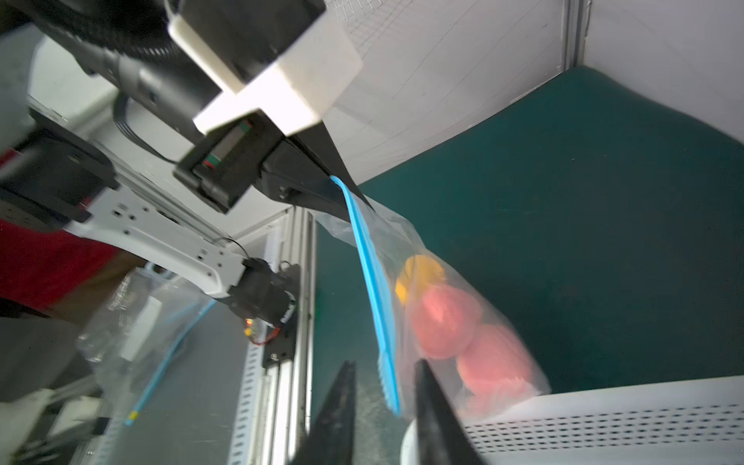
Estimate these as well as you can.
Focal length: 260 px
Seen from the hand camera, aiming at the white basket at (678, 422) calls for a shift down.
Looking down the gripper's axis, the fingertips are behind the white basket at (678, 422) by 0.063 m.
To reach the white basket at (678, 422), the hand has to go right.
